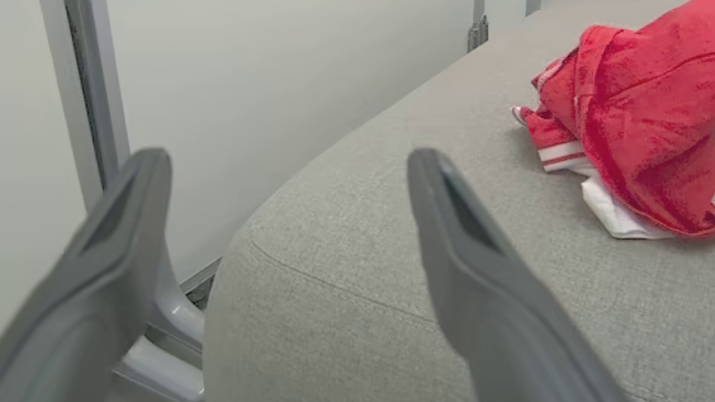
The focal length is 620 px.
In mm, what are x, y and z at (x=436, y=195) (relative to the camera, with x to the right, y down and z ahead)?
(12, -1, 95)

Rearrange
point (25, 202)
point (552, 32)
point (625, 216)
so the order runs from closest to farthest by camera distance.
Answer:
point (625, 216)
point (25, 202)
point (552, 32)

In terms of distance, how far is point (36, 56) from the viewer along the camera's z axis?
0.560m

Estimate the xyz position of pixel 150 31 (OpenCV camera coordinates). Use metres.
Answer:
(-0.235, -0.193, 0.674)

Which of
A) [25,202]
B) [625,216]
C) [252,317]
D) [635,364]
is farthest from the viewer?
[25,202]

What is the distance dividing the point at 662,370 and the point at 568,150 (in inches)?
6.57

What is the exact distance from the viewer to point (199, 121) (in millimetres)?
782

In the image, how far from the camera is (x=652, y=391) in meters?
0.317

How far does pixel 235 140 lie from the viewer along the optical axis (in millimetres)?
857

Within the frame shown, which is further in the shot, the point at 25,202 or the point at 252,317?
the point at 25,202

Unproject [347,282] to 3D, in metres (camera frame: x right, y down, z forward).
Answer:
(-0.006, 0.051, 0.404)

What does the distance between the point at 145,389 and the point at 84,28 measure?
0.447 m

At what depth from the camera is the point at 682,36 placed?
0.379 meters

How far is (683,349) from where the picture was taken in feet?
1.064

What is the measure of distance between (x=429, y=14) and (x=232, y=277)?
1.003m

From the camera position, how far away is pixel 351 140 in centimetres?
58.6

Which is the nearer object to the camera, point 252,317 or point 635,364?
point 635,364

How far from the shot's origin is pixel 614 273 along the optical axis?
1.195 feet

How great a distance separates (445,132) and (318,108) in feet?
1.710

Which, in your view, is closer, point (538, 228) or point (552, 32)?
point (538, 228)

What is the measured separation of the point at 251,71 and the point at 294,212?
0.437 m

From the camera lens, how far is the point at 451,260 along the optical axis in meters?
0.086

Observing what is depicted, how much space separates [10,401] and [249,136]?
2.736ft
